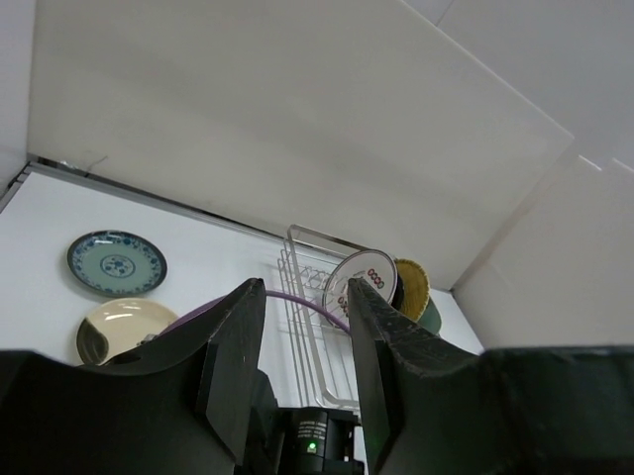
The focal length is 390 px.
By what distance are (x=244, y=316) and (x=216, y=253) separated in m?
0.711

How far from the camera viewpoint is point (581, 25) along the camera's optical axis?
0.816m

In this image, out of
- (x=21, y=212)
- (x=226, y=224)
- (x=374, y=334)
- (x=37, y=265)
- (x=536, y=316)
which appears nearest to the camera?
(x=374, y=334)

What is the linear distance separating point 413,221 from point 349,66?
0.451m

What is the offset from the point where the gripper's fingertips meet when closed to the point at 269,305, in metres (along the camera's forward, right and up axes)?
(0.606, -0.091, -0.105)

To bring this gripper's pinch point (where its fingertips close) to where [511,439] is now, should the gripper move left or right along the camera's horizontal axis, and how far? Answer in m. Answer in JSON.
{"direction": "right", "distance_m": 0.021}

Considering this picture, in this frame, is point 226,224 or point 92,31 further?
point 226,224

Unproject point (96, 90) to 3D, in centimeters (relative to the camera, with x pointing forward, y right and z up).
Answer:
(68.8, -40.1, 27.4)

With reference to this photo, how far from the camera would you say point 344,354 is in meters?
0.755

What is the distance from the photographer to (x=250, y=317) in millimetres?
118

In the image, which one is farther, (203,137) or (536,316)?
(536,316)

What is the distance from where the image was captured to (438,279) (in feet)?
4.003

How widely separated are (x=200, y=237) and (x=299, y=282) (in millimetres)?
232

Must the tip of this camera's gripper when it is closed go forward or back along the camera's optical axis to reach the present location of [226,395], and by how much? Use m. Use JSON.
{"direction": "back", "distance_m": 0.060}

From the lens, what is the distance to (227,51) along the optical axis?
2.279ft

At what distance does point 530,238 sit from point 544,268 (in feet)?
0.323

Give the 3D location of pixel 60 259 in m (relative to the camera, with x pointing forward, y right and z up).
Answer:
(0.599, -0.405, -0.026)

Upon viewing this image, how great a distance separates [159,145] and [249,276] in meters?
0.319

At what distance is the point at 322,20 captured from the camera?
696 millimetres

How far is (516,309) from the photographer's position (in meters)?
1.056

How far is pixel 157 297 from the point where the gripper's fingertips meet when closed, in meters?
0.560

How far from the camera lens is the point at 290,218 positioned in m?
0.955

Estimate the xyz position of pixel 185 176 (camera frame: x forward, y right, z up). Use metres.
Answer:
(0.829, -0.288, 0.143)

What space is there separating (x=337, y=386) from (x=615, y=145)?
99.3 centimetres

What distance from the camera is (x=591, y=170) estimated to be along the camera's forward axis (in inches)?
38.13

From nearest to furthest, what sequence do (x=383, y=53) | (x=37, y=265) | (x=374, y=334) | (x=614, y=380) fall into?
(x=614, y=380), (x=374, y=334), (x=37, y=265), (x=383, y=53)

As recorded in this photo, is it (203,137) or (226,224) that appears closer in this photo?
(203,137)
